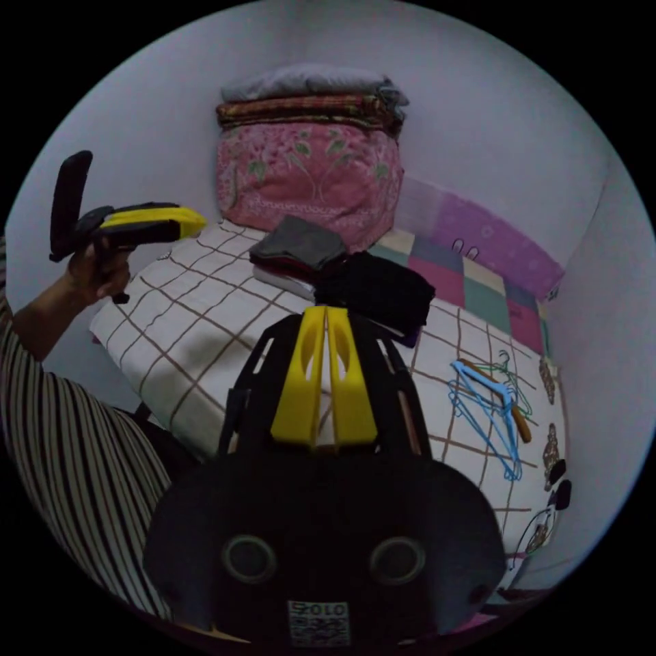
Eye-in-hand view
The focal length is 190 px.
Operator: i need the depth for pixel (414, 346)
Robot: 35.1 in
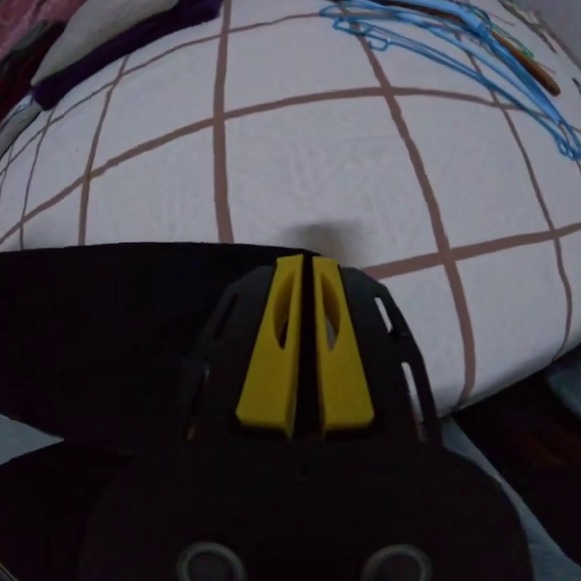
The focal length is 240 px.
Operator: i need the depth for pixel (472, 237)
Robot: 9.5 in
